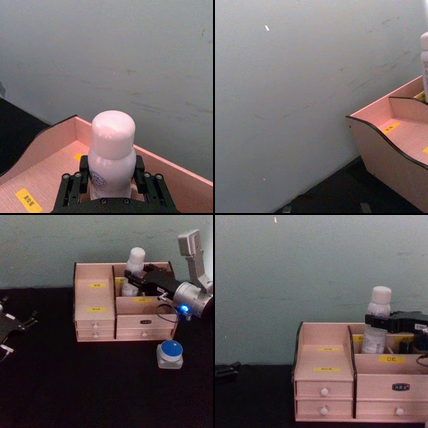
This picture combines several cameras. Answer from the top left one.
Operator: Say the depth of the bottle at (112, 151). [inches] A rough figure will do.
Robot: I'd say 5 in.
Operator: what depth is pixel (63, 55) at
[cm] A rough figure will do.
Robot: About 41 cm from the camera.
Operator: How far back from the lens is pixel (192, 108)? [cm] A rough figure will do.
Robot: Roughly 27 cm.
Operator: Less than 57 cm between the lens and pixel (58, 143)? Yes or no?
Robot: Yes
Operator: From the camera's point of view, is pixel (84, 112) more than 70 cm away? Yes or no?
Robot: No
